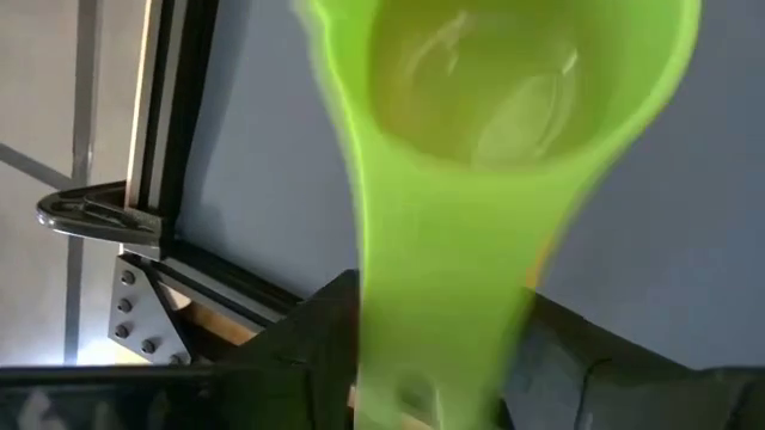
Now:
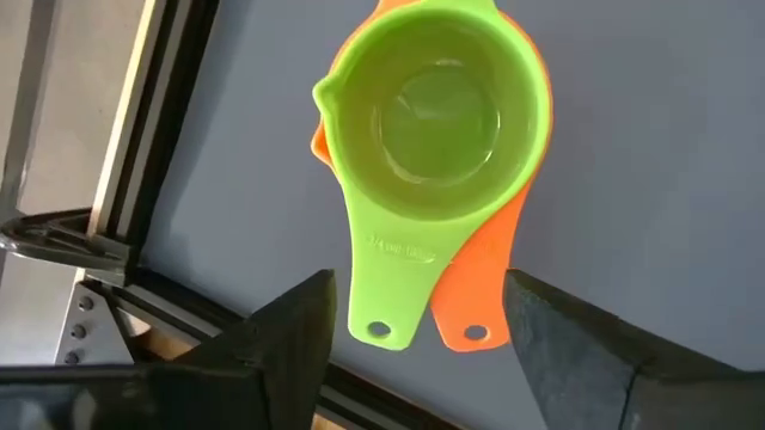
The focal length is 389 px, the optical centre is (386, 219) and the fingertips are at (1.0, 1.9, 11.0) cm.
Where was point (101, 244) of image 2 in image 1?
[133, 217]
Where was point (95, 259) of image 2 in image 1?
[130, 233]
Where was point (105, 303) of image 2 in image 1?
[145, 277]
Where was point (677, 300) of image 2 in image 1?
out of view
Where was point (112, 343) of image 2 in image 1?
[157, 317]
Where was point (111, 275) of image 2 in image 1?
[147, 248]
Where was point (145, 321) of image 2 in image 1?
[185, 295]
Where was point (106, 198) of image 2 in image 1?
[135, 170]
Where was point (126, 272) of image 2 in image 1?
[160, 245]
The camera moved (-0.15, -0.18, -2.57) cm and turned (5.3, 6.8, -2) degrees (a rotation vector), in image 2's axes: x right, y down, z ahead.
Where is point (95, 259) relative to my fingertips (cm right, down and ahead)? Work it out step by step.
Match in image 1: (130, 233)
Lens distortion: small
With the camera's turn undone = (130, 233) rotated by (-5.3, -6.8, 2) degrees = (55, 262)
Parallax in x = 55 − 95 = -40 px
Pixels from centre = 55 − 386 = -331 px
Depth = (focal length × move right − pixels from centre × move ahead) / parallax = (389 × (-0.15) − (-331) × (-2.57)) / (-40) = (-58.35 − 850.67) / (-40) = -909.02 / (-40) = 22.7 cm
Right of the camera ≈ -17.2 cm
Down from the camera ≈ 2.4 cm
From the fingertips = (right, down, depth) − fingertips = (-17.2, 2.4, 22.7) − (1.0, 1.9, 11.0) = (-18.2, 0.5, 11.7) cm
Is that point where the fingertips would close? no
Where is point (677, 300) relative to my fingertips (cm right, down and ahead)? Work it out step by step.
Match in image 1: out of view, so can't triangulate
Depth by eye ≈ 20.0 cm
Right of the camera ≈ 15.2 cm
Down from the camera ≈ 4.2 cm
From the fingertips = (right, down, depth) − fingertips = (15.2, 4.2, 20.0) − (1.0, 1.9, 11.0) = (14.2, 2.3, 9.0) cm
Is that point where the fingertips would close? no
